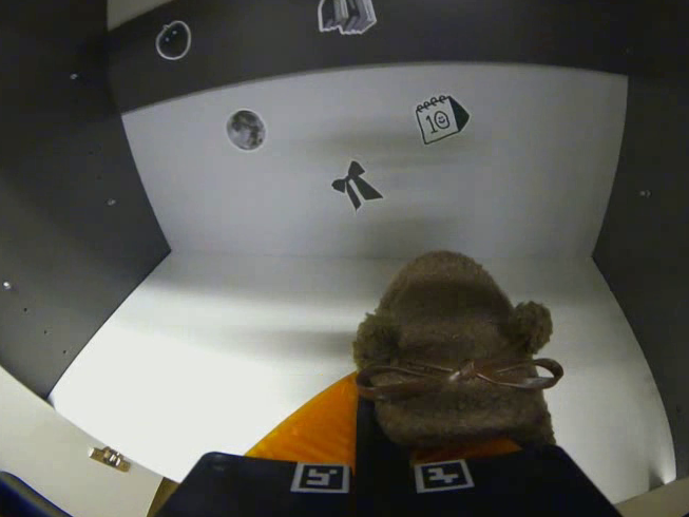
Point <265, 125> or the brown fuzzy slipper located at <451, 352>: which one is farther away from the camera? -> point <265, 125>
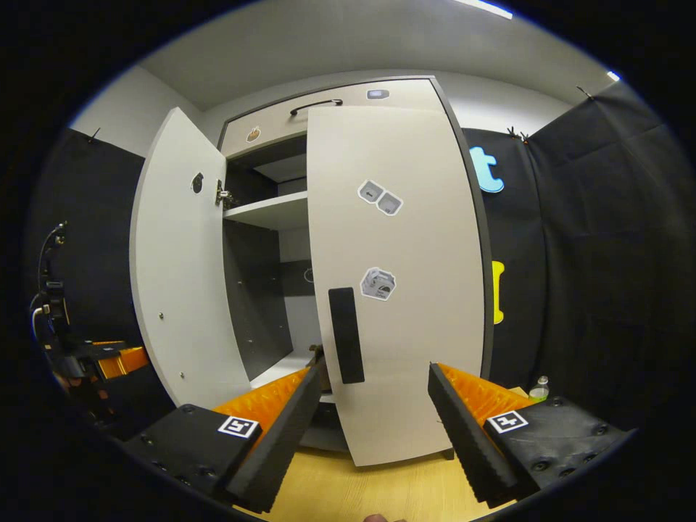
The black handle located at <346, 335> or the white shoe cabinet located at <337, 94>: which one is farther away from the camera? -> the white shoe cabinet
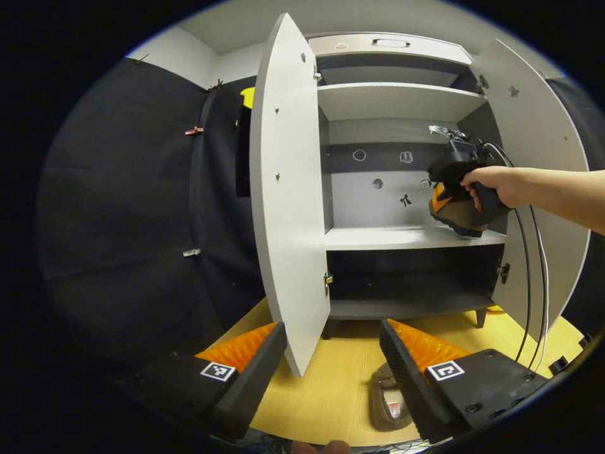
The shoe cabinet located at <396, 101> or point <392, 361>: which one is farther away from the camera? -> the shoe cabinet located at <396, 101>
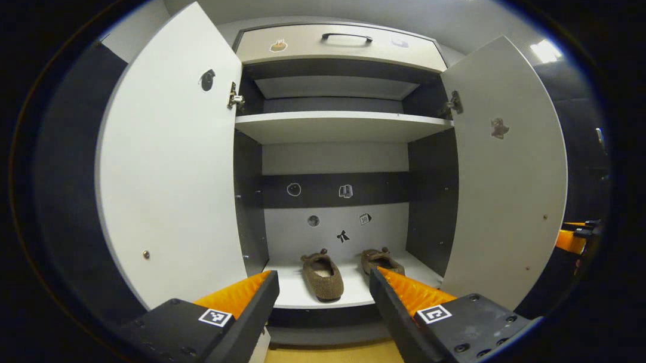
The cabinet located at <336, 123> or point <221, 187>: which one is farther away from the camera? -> the cabinet located at <336, 123>
